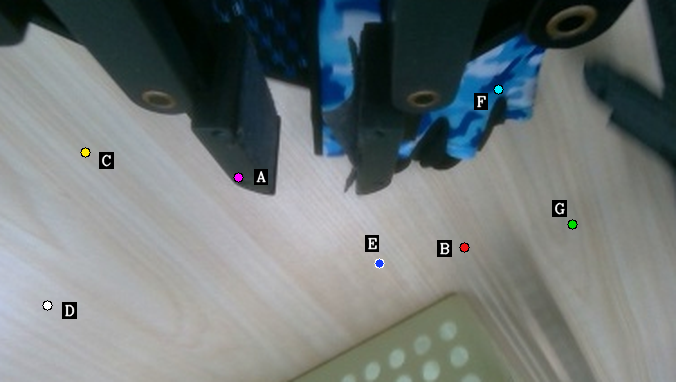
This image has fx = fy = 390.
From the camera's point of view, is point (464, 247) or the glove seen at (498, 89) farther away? As for the glove seen at (498, 89) and point (464, 247), the farther away is point (464, 247).
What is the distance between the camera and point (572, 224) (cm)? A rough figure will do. From where the picture was taken, point (572, 224) is about 20 cm away.
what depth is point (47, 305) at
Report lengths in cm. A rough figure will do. From where the picture was taken, point (47, 305) is about 19 cm away.
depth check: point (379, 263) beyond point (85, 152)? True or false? true
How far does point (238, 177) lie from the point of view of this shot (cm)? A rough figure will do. The distance from the camera to point (238, 177) is 9 cm.
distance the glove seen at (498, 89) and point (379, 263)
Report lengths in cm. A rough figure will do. Point (379, 263) lies at a distance from the glove seen at (498, 89) of about 10 cm.
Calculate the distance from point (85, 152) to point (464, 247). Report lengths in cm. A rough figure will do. A straight line from point (85, 152) to point (464, 247) would be 17 cm long.
